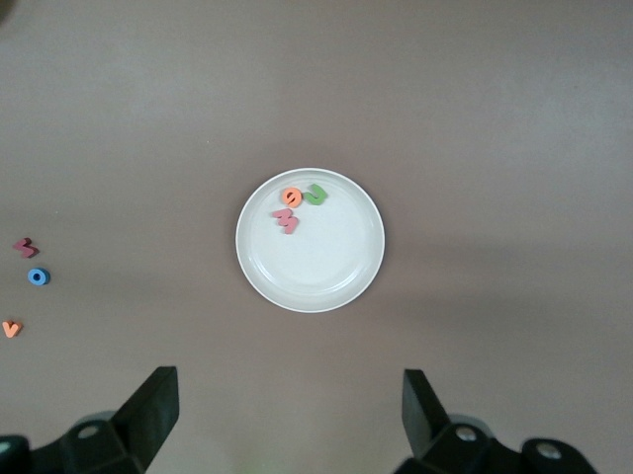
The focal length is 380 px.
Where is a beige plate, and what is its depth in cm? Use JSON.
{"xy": [316, 267], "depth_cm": 54.1}
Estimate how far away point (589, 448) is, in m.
0.598
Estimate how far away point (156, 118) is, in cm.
50.2
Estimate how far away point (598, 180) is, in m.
0.511
